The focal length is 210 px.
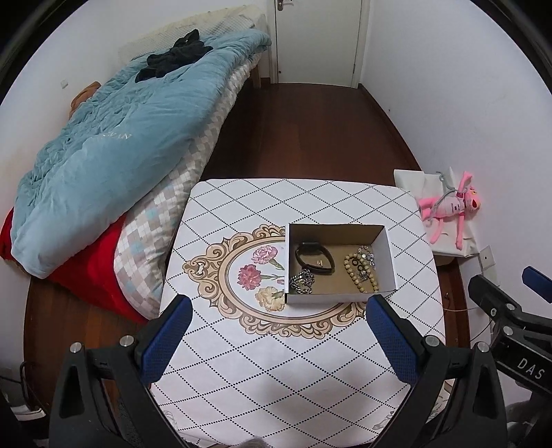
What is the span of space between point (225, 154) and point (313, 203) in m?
0.944

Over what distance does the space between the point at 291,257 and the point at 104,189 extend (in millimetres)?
410

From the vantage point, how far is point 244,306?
1.136ft

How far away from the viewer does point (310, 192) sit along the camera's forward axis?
0.466 m

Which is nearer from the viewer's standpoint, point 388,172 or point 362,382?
point 362,382

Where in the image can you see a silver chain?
(302,282)

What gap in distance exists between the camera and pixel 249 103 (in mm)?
1555

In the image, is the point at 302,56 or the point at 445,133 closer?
the point at 445,133

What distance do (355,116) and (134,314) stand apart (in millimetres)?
1837

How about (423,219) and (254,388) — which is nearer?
(254,388)

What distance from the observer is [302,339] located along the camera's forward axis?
1.036ft

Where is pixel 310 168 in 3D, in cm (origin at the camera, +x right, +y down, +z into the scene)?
(18.1, -36.8, 113.0)

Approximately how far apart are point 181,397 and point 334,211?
47.7 cm

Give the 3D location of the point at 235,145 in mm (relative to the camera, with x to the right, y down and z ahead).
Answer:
(-268, -557, 1239)

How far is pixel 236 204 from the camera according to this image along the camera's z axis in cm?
45.4

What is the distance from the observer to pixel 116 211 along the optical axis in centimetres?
35.5

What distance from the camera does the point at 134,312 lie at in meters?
0.417

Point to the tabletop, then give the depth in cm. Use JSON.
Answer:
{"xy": [261, 371], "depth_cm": 29.0}

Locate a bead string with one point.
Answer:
(354,275)

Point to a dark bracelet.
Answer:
(315, 262)

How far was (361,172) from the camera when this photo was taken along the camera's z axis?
111.7cm
